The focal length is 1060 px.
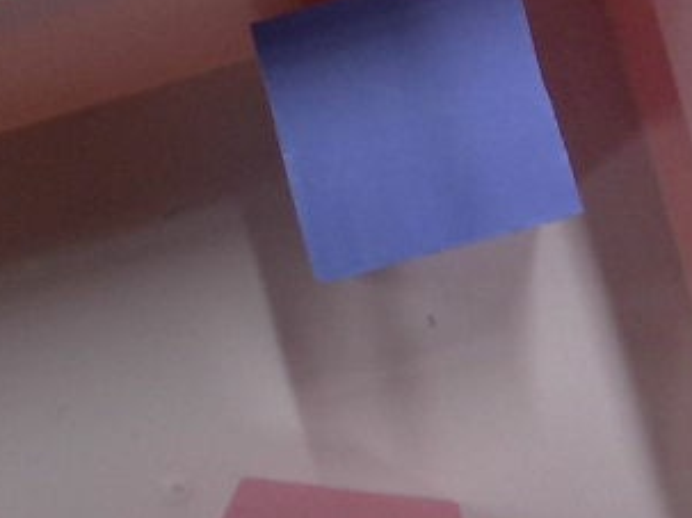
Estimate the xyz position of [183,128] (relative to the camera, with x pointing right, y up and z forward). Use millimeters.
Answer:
(-46, 37, 296)

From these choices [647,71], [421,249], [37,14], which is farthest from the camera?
[647,71]

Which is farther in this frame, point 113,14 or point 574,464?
point 574,464

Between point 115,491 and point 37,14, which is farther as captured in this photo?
point 115,491

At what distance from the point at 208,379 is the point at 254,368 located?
0.044ft

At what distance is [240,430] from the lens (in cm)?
29.9

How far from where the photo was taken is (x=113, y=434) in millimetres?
301

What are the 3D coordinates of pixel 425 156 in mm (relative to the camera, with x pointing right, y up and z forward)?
(18, 23, 233)

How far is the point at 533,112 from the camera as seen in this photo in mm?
231

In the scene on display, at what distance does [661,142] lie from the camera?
28.8 centimetres

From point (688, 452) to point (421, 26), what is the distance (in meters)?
0.144

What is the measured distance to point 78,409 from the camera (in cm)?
30.1

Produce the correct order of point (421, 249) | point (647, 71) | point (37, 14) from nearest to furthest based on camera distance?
1. point (37, 14)
2. point (421, 249)
3. point (647, 71)

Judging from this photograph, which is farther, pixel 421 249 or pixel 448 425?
pixel 448 425

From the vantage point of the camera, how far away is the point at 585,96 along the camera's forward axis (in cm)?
29.1

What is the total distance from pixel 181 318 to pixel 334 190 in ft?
0.276

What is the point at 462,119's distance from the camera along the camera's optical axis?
232 mm

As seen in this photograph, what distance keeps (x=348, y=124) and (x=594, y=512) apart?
0.447 feet

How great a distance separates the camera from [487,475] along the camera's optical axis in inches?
11.69

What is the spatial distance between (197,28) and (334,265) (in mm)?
68

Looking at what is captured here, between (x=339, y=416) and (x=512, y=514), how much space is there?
5.5 cm

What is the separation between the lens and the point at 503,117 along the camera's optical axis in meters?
0.232

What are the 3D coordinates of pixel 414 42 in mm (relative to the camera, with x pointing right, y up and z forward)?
(15, 48, 233)
